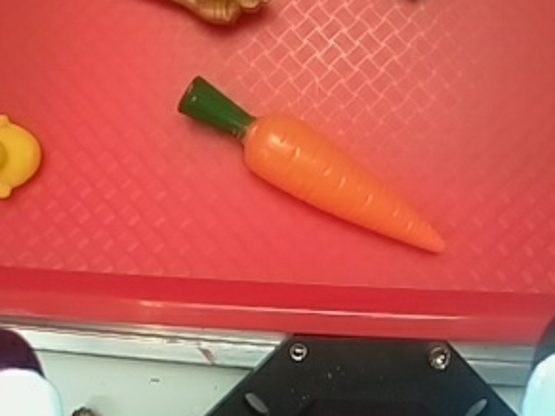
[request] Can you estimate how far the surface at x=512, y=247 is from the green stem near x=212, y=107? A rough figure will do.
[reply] 14 centimeters
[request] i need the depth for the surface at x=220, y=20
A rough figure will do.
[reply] 27 centimeters
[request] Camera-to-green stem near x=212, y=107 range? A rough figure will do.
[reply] 26 centimeters
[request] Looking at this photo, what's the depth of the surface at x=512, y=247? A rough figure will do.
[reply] 28 centimeters
